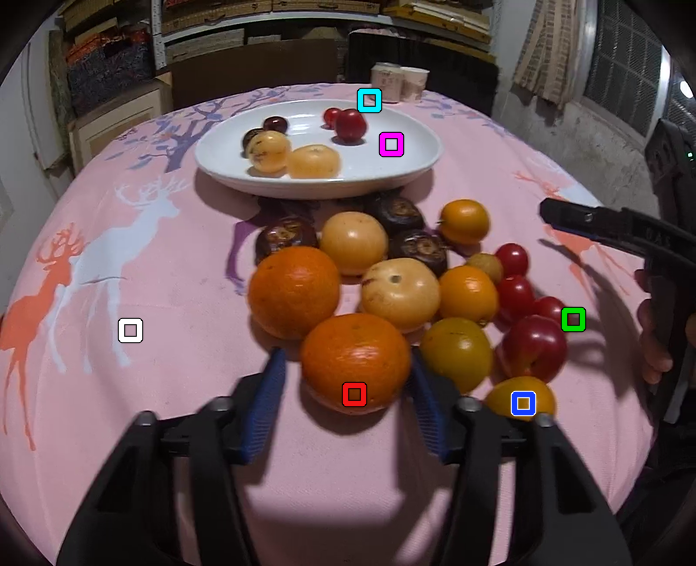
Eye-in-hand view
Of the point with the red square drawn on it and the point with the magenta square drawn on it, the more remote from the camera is the point with the magenta square drawn on it.
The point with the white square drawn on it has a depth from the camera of 5 inches.
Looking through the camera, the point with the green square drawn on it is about 6 inches away.
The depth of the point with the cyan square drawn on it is 18 inches.
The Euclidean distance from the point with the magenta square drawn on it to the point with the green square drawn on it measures 10 inches.
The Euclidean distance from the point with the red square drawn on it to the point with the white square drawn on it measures 5 inches.
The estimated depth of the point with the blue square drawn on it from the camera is 3 inches.
